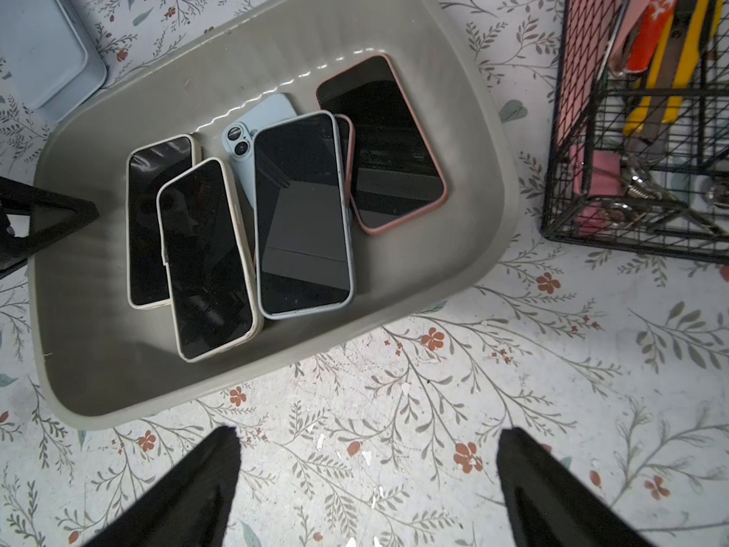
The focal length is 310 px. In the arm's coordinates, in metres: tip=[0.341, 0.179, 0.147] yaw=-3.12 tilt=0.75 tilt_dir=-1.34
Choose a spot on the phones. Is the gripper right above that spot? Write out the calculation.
Phones: pixel (301, 213)
Going straight down, the gripper lands at: (409, 393)
Error right in the picture ≈ -0.079 m
Error up in the picture ≈ 0.127 m
Picture right, in the arm's axes = (cos(yaw), sin(yaw)) = (cos(-3.12), sin(-3.12)) = (-1.000, -0.022)
Picture up, in the arm's axes = (-sin(yaw), cos(yaw)) = (0.022, -1.000)
Move = error right * picture right + error up * picture up = -0.079 * (-1.000, -0.022) + 0.127 * (0.022, -1.000) = (0.082, -0.125) m
Target = tip + move = (0.341, 0.179) + (0.082, -0.125) = (0.423, 0.054) m
Distance to move = sqrt(0.082^2 + (-0.125)^2) = 0.149 m
Lined up (within 0.02 m)? 0.149 >= 0.02, so no
